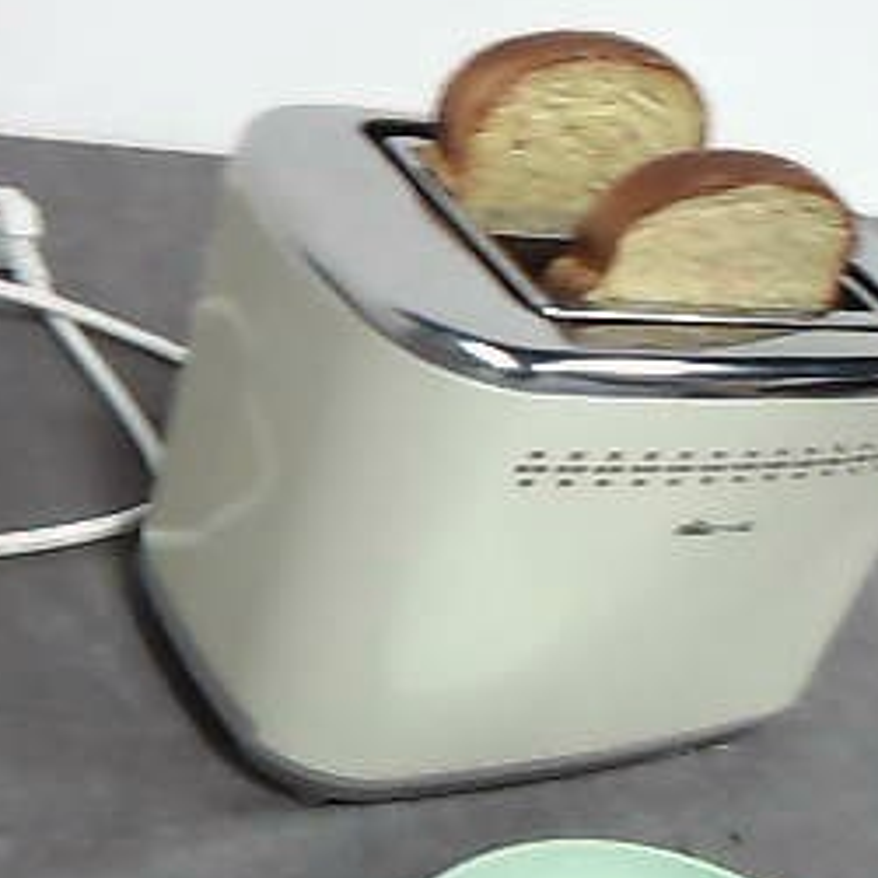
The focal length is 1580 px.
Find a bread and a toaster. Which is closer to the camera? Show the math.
Bread: at (554, 110), depth ≈ 49.5 cm
Toaster: at (484, 529), depth ≈ 44.9 cm
Compare the depths: 44.9 < 49.5
Closer: toaster
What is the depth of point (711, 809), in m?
0.591
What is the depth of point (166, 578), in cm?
53.4
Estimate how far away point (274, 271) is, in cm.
45.1
